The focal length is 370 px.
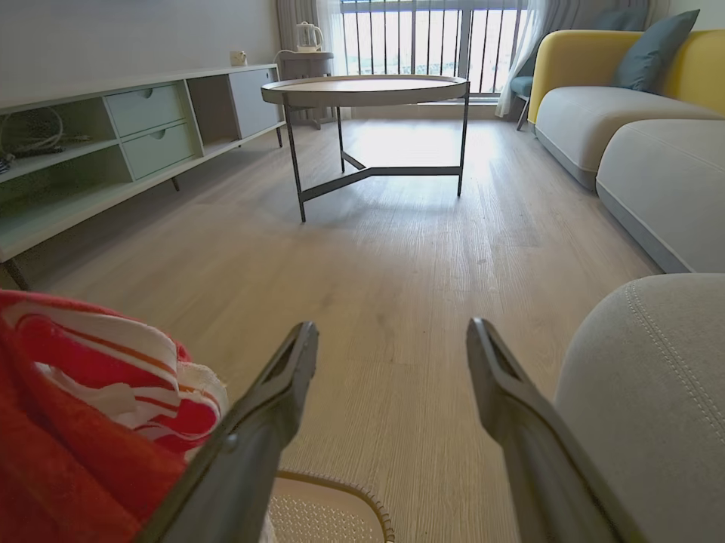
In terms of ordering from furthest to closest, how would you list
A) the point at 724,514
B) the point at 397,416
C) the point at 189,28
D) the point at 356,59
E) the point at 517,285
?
the point at 356,59 → the point at 189,28 → the point at 517,285 → the point at 397,416 → the point at 724,514

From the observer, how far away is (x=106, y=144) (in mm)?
1304

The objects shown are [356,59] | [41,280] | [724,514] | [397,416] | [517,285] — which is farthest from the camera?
[356,59]

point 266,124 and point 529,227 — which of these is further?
point 266,124

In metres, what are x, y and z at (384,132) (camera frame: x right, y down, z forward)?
(0.169, -1.026, 2.729)

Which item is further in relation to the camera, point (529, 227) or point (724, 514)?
point (529, 227)

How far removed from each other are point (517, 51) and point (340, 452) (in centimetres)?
342.0

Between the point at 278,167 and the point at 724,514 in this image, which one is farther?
the point at 278,167

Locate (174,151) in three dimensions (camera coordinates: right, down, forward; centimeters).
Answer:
(-78.5, -50.4, 160.9)

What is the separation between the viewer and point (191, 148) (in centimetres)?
170.4

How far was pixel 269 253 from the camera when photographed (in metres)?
1.277

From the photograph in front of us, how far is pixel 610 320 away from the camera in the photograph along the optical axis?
1.305ft

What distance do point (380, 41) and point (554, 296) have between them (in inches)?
121.70

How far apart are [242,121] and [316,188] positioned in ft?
2.816

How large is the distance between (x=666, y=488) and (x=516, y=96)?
326.6 centimetres

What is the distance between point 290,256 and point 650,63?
205.1cm

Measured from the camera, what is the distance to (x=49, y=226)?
1.143 meters

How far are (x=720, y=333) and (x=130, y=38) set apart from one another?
2.324 m

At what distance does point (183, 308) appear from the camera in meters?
1.042

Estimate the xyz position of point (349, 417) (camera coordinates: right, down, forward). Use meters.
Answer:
(-0.023, 0.268, 0.689)

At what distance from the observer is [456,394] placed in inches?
27.94

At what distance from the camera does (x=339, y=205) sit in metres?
1.596

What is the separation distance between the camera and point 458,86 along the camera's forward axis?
4.167 ft
